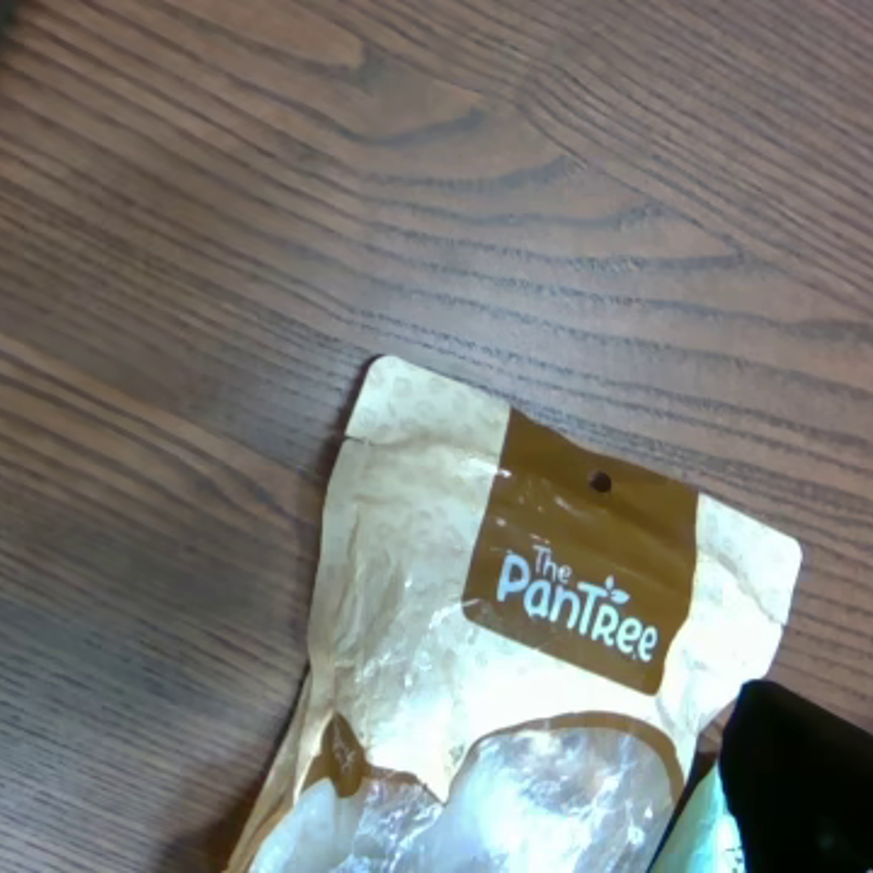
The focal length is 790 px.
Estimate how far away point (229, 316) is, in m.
0.231
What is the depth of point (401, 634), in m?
0.208
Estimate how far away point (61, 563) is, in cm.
23.3
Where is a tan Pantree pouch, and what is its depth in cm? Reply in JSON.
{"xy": [554, 597], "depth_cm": 21.4}
